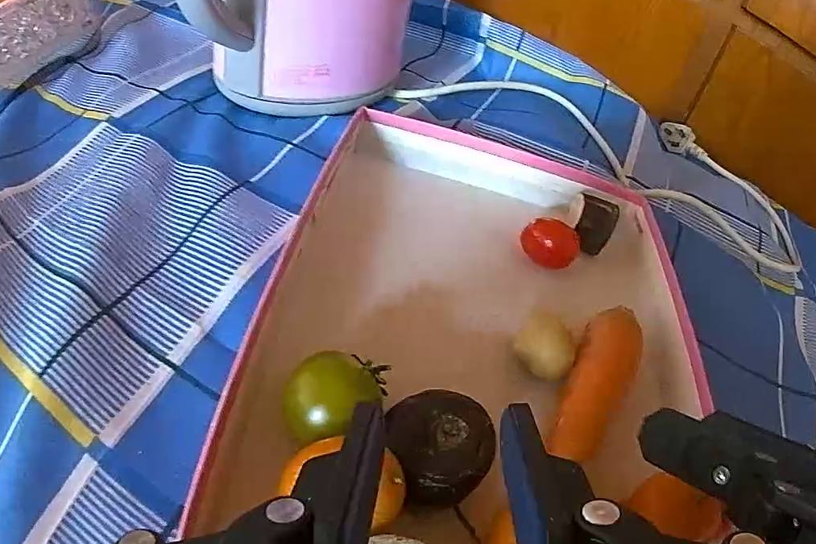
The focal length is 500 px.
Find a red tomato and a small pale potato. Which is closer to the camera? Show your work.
Red tomato: pixel (549, 242), depth ≈ 25.3 cm
Small pale potato: pixel (545, 343), depth ≈ 20.7 cm
Comparison: 20.7 < 25.3
Closer: small pale potato
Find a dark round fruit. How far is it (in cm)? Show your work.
Pixel: (445, 446)
Edge pixels: (426, 390), (461, 503)
Size in the image = √((461 - 426)² + (503 - 390)²) = 118 px
Real size ≈ 4.0 cm
Depth = focal length · real size / size in the image = 500 · 4.0 / 118 = 16.9 cm
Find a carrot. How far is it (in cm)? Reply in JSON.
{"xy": [598, 378], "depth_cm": 19.5}
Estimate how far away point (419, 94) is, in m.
0.358
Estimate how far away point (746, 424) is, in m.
0.155
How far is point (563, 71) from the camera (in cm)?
43.7
